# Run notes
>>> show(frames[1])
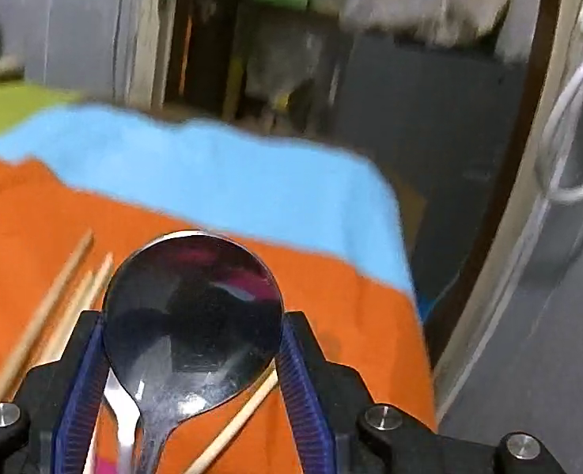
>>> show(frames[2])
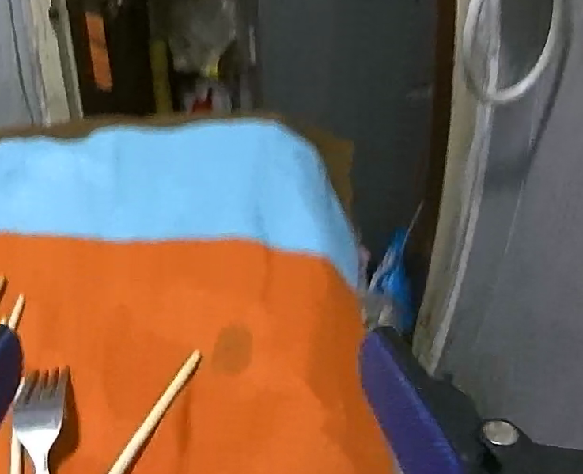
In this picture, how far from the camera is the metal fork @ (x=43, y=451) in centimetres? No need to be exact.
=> Approximately 17 centimeters.
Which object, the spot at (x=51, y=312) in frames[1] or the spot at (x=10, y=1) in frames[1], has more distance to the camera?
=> The spot at (x=10, y=1) in frames[1].
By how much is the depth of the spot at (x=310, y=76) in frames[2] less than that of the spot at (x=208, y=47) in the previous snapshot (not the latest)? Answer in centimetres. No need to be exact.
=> 34 centimeters.
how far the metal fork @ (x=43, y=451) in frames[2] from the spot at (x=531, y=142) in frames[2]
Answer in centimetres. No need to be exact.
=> Approximately 87 centimeters.
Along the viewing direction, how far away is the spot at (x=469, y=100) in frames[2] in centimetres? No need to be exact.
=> Approximately 78 centimeters.
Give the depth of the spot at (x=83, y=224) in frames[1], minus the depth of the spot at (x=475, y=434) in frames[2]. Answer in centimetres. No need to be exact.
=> 23 centimeters.
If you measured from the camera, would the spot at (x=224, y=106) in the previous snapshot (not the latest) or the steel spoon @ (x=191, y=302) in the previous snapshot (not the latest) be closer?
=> The steel spoon @ (x=191, y=302) in the previous snapshot (not the latest).
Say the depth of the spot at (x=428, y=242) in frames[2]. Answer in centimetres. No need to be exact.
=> Approximately 104 centimeters.
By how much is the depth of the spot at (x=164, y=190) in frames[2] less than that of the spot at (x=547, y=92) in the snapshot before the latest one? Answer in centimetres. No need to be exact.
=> 38 centimeters.
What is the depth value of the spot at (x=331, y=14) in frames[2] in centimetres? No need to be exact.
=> Approximately 102 centimeters.
